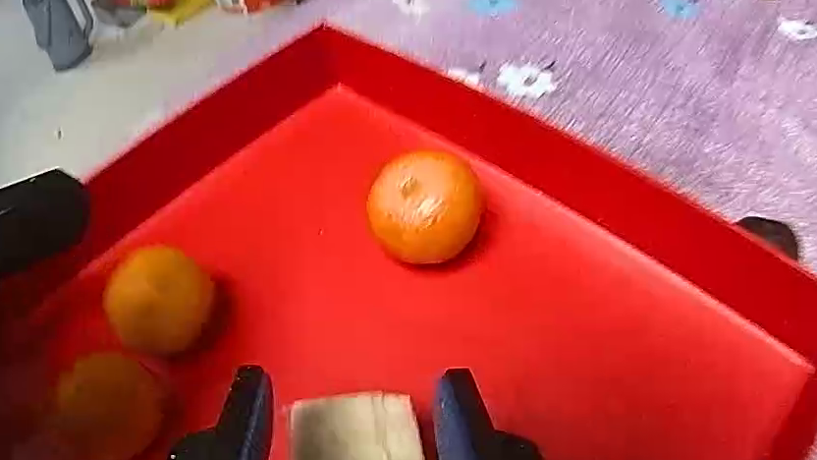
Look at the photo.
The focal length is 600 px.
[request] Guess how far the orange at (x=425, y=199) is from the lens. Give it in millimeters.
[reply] 182mm
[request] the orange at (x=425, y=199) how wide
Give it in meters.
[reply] 0.036m
